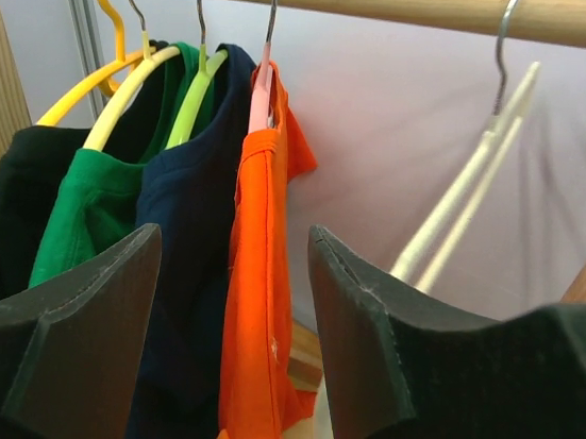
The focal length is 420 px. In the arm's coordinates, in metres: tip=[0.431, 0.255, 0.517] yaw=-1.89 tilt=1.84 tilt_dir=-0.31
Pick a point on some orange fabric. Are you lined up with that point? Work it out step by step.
Orange fabric: pixel (260, 404)
Where the gripper would land if lowered straight down: (232, 331)
Error right in the picture ≈ 0.012 m
Error up in the picture ≈ -0.024 m
Picture right, in the arm's axes = (cos(yaw), sin(yaw)) = (cos(-1.89), sin(-1.89)) = (-0.314, -0.949)
Picture up, in the arm's axes = (-sin(yaw), cos(yaw)) = (0.949, -0.314)
Move = error right × picture right + error up × picture up = 0.012 × (-0.314, -0.949) + (-0.024) × (0.949, -0.314) = (-0.027, -0.004) m
New position = tip + move = (0.431, 0.255) + (-0.027, -0.004) = (0.404, 0.251) m
Length of the move = √((-0.027)² + (-0.004)²) = 0.027 m
Lined up (within 0.02 m)? 0.027 ≥ 0.02, so no
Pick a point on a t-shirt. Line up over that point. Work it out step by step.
T-shirt: pixel (188, 181)
Where the gripper would land if lowered straight down: (232, 331)
Error right in the picture ≈ -0.026 m
Error up in the picture ≈ 0.077 m
Picture right, in the arm's axes = (cos(yaw), sin(yaw)) = (cos(-1.89), sin(-1.89)) = (-0.314, -0.949)
Picture up, in the arm's axes = (-sin(yaw), cos(yaw)) = (0.949, -0.314)
Move = error right × picture right + error up × picture up = -0.026 × (-0.314, -0.949) + 0.077 × (0.949, -0.314) = (0.081, 0.000) m
New position = tip + move = (0.431, 0.255) + (0.081, 0.000) = (0.512, 0.255) m
Length of the move = √(0.081² + 0.000²) = 0.081 m
Lined up to begin with (within 0.02 m)? 0.081 ≥ 0.02, so no
